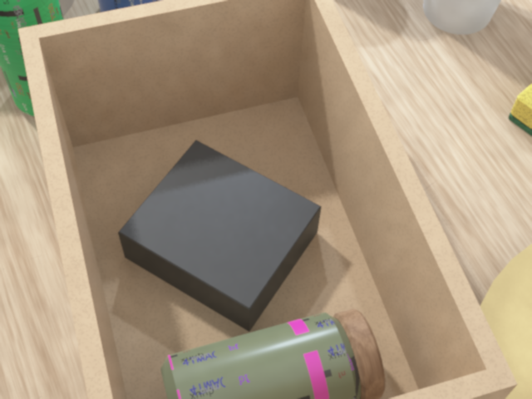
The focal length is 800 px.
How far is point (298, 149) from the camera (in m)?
0.602
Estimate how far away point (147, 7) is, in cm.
51.5
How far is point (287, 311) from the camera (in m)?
0.531
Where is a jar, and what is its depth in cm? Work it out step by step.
Position in the image: (283, 362)
Edge pixels: (174, 353), (380, 353)
Size in the image = 380 - 174 = 206 px
Actual size ≈ 11.9 cm
Depth = focal length × actual size / size in the image = 800 × 11.9 / 206 = 46.2 cm
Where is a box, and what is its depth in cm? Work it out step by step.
Position in the image: (220, 233)
Edge pixels: (153, 190), (289, 271)
Size in the image = √((289 - 153)² + (271 - 190)²) = 158 px
Actual size ≈ 10.6 cm
Depth = focal length × actual size / size in the image = 800 × 10.6 / 158 = 53.7 cm
